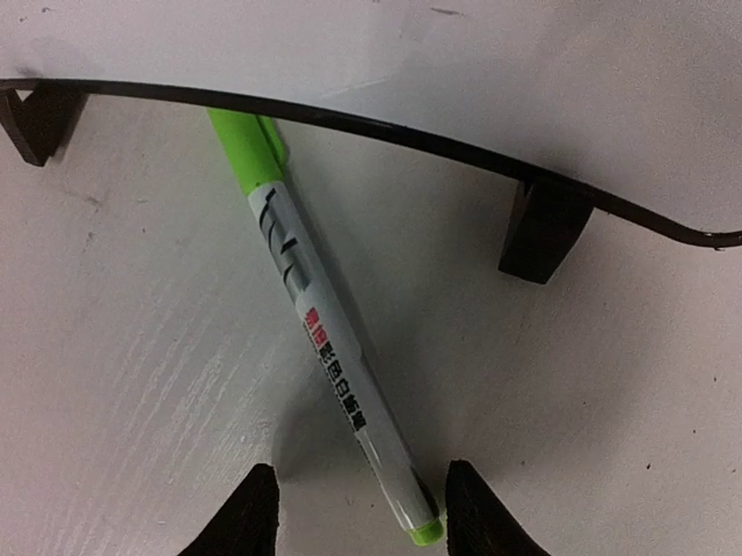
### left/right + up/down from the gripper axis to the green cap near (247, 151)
In gripper coordinates, pointing the fingers straight at the green cap near (247, 151) calls for a shift of 3.2 centimeters to the left and 7.4 centimeters up.

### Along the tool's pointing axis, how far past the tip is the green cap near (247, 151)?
Approx. 4.1 centimeters.

